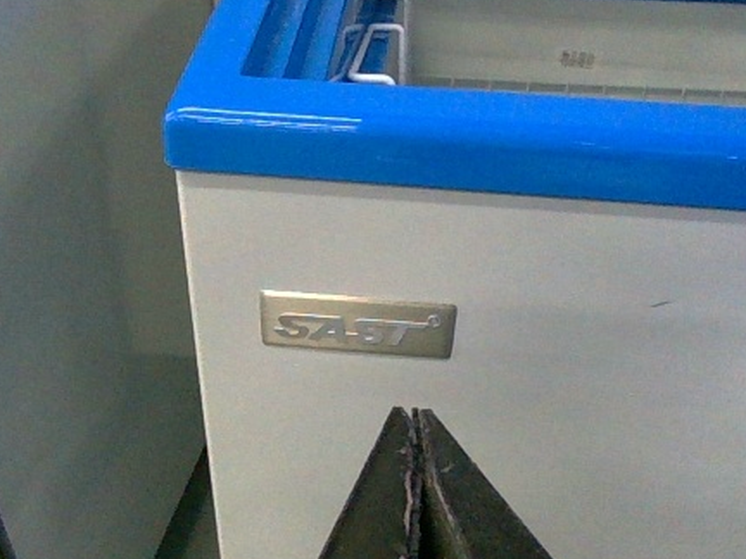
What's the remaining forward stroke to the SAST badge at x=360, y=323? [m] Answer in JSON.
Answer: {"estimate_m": 0.143}
